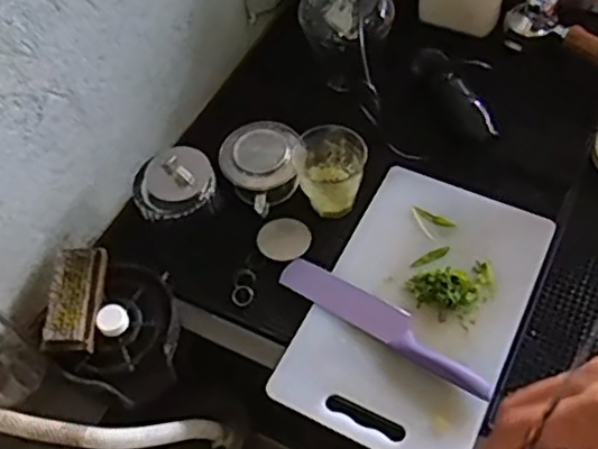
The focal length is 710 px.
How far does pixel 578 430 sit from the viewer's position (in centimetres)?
33.4

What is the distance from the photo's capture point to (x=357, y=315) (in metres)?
0.703

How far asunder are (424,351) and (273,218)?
227 mm

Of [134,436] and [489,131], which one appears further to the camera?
[489,131]

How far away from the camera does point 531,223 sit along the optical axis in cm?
74.3

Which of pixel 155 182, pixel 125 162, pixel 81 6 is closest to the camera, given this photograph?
pixel 81 6

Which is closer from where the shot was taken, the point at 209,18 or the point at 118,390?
the point at 118,390

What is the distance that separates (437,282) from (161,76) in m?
0.375

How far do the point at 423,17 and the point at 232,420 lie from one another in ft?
1.827

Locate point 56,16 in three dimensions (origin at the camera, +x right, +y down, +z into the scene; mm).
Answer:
(-213, -185, 626)

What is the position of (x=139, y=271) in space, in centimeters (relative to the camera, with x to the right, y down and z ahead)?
(-16.2, 4.6, 74.2)

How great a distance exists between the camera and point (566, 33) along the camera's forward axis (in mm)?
846

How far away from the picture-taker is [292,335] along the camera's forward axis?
708mm

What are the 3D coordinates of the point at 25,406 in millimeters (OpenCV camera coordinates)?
(-250, 165, 680)

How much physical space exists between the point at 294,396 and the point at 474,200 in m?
0.282

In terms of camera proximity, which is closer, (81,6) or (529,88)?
(81,6)

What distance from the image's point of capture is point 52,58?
642 mm

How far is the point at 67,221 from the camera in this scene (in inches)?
29.37

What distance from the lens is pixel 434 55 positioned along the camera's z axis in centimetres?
82.5

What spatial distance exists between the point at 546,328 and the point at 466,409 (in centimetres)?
12.2

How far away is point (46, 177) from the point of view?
692 mm

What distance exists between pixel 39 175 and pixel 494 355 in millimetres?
461

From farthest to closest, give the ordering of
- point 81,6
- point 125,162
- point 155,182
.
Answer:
1. point 125,162
2. point 155,182
3. point 81,6
